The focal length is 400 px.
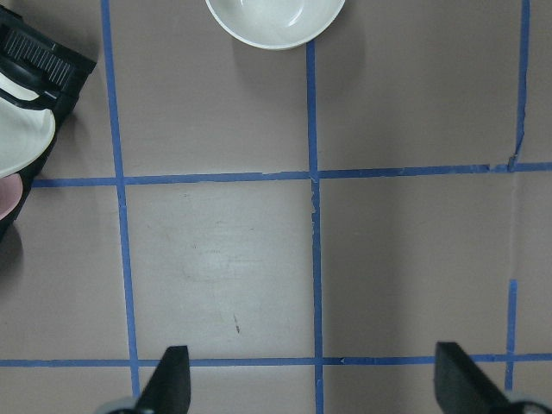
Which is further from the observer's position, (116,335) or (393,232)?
(116,335)

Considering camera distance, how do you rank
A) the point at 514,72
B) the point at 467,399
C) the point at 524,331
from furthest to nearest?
the point at 524,331 → the point at 514,72 → the point at 467,399

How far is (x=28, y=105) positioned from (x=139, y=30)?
0.151 meters

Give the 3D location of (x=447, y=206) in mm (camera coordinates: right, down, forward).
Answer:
(203, -3, 480)

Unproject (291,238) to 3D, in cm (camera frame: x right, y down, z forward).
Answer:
(1.6, 3.7, 49.5)

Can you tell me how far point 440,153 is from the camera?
0.473 m

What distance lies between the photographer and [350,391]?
0.517 metres

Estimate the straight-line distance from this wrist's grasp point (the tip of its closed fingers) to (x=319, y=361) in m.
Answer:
0.382

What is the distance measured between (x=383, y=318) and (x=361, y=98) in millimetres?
272

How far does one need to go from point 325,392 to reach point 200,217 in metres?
0.277

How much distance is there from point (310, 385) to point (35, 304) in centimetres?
37.2

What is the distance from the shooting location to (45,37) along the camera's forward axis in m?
0.419

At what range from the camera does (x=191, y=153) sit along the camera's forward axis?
1.597 ft

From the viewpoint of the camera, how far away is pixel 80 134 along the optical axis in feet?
1.604

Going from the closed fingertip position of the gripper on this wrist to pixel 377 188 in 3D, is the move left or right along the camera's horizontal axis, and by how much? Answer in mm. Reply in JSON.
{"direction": "right", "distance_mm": 107}

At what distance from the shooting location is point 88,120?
0.486 m

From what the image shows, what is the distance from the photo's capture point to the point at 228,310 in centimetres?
51.0

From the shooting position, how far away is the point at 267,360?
20.33 inches

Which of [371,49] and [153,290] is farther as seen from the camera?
[153,290]

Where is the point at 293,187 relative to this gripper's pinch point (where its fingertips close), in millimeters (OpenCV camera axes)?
(6, -83, 327)

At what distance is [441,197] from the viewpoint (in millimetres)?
480

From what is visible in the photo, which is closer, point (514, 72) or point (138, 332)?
point (514, 72)

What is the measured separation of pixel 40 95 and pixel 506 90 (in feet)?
1.760

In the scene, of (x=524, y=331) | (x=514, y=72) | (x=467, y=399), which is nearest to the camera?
(x=467, y=399)

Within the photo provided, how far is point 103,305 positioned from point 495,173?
1.681 feet

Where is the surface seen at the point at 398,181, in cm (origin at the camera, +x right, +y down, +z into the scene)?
(14.5, -3.3, 48.0)

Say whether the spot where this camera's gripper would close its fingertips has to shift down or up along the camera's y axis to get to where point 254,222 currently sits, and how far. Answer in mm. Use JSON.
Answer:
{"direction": "up", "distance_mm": 41}
